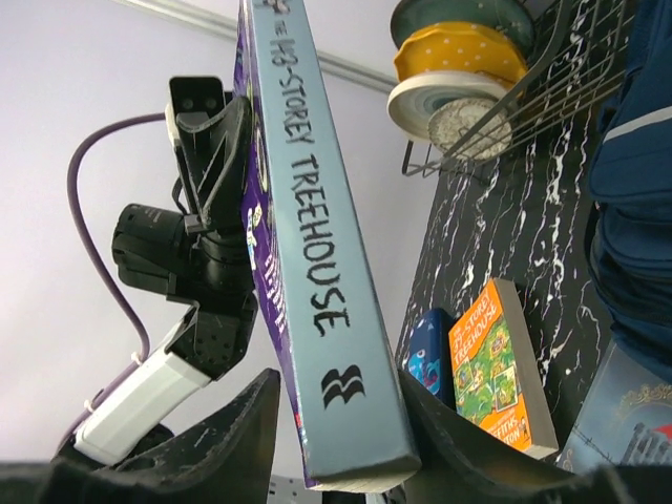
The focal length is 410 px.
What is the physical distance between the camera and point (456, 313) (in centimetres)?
58.5

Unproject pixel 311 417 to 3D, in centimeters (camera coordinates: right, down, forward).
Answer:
(-0.7, 3.8, 9.8)

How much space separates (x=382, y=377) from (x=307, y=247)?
0.043m

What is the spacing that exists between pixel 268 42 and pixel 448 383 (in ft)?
1.521

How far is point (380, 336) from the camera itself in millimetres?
106

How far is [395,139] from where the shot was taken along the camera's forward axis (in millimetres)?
849

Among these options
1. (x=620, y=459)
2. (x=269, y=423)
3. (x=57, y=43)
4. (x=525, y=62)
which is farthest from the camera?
(x=57, y=43)

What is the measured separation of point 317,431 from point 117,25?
89.4cm

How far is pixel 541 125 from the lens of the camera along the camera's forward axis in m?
0.493

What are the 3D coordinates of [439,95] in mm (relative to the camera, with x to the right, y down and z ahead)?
(118, -192, 487)

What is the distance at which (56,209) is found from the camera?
0.763 m

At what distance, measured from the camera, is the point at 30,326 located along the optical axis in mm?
781

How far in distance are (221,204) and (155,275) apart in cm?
11.2

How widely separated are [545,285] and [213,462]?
0.413 metres

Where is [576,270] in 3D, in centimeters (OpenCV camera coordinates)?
(22.0, 1.3, 38.0)

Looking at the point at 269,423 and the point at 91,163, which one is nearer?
the point at 269,423

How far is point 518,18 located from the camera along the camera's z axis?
0.468 m

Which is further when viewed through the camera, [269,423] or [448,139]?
[448,139]

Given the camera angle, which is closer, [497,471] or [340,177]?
[497,471]

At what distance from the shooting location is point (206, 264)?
359 mm

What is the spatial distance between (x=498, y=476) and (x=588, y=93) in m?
0.467

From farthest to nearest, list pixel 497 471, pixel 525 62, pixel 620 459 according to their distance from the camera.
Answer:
pixel 525 62 → pixel 620 459 → pixel 497 471

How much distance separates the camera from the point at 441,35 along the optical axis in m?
0.464
